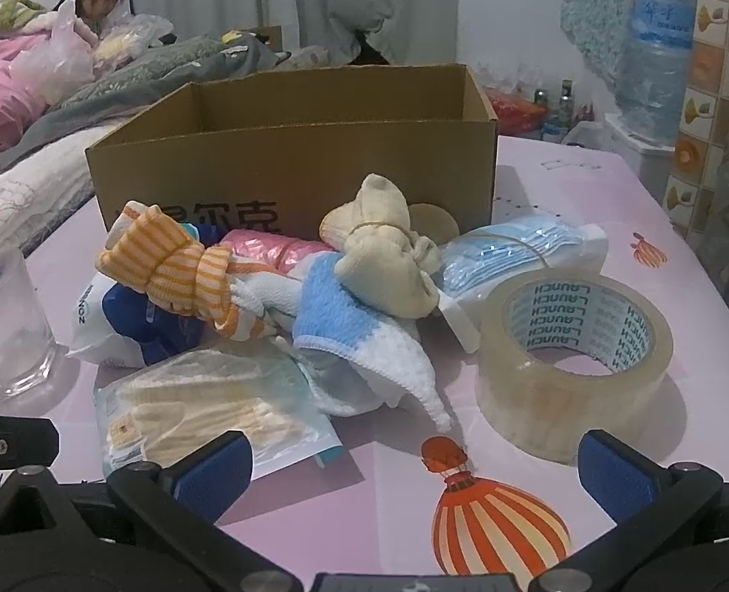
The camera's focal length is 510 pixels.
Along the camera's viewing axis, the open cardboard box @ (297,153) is 13.3 in out.
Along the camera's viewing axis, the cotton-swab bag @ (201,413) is 10.1 in out.
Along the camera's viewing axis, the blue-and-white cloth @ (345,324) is 9.8 in out.
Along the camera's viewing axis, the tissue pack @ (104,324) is 11.1 in out.
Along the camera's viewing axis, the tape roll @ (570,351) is 11.2 in out.
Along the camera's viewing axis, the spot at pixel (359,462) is 9.3 in out.
